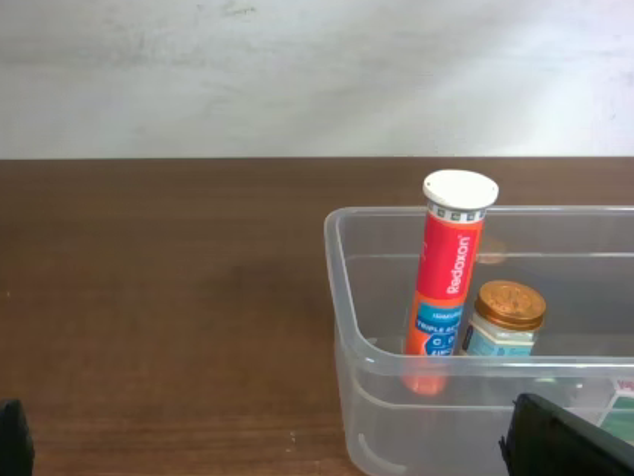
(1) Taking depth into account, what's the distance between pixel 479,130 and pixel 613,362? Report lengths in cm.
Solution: 45.8cm
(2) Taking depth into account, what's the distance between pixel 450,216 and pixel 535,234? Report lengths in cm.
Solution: 10.5cm
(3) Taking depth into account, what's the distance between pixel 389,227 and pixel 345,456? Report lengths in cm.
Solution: 13.5cm
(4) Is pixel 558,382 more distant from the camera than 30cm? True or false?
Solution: false
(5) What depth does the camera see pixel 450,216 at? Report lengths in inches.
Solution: 9.5in
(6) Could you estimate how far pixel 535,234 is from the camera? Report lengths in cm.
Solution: 31.9cm
